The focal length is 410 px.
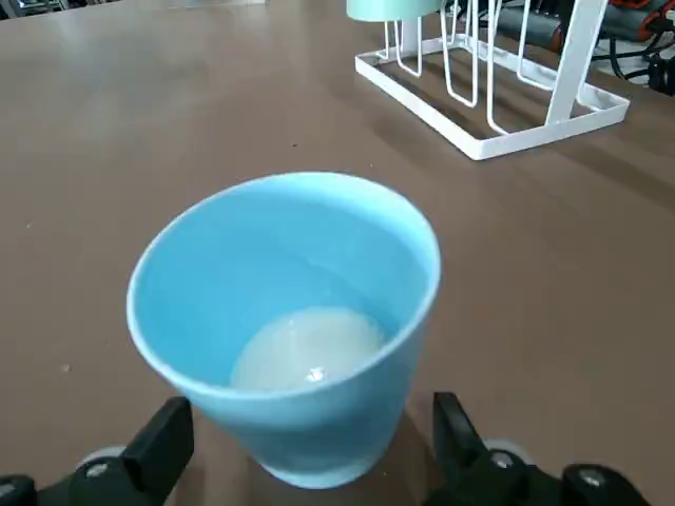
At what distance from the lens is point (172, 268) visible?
0.123 metres

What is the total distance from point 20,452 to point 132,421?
41mm

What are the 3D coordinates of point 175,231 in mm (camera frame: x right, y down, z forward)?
(-49, -7, 123)

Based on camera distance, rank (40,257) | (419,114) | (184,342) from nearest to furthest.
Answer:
(184,342)
(40,257)
(419,114)

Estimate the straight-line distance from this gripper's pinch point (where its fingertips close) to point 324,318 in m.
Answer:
0.030

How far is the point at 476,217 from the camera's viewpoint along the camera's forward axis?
0.775 feet

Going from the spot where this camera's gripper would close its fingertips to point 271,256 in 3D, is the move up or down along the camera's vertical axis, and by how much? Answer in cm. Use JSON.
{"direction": "up", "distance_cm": 5.4}

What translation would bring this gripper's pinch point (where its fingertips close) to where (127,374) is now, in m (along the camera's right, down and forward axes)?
(-0.084, -0.002, 0.022)

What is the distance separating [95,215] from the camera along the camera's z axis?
275 mm

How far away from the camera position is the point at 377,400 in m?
0.099

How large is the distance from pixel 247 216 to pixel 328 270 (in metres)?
0.036

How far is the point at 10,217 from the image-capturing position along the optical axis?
28.2 cm

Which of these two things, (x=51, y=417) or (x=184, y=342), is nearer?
(x=184, y=342)

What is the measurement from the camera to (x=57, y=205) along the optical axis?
290mm

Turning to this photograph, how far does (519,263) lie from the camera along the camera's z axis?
0.678 feet

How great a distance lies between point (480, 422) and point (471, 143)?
0.636 ft

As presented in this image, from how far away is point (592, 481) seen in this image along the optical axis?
0.086 m

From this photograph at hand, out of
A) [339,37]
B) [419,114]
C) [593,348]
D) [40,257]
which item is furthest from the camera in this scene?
[339,37]

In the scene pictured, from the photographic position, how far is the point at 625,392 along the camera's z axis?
0.152 metres

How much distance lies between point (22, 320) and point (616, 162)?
0.361m

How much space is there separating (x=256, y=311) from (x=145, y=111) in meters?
0.346

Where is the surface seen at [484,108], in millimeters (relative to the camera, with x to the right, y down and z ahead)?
(120, -121, 334)

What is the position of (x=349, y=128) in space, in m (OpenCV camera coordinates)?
(0.009, -0.105, 0.339)

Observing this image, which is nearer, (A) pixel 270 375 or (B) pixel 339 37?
(A) pixel 270 375

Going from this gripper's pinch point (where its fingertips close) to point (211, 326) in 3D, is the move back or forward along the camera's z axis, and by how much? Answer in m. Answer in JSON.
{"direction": "back", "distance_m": 0.018}

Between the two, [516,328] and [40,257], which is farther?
[40,257]

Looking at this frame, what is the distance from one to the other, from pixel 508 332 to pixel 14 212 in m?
0.330
